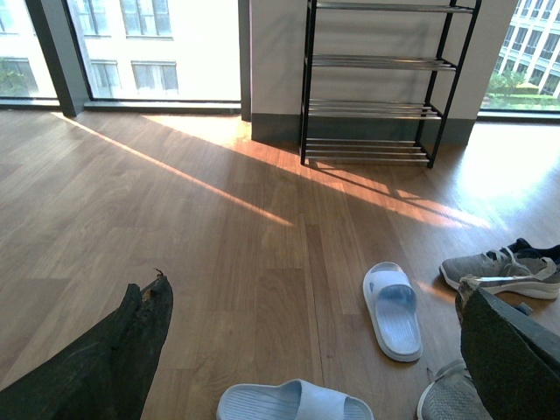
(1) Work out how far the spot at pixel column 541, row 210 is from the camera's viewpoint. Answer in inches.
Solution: 42.1 inches
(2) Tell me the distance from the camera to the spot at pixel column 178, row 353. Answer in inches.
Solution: 25.1 inches
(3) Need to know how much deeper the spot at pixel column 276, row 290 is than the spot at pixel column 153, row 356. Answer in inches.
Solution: 26.6 inches
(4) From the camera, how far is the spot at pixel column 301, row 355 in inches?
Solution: 25.1 inches
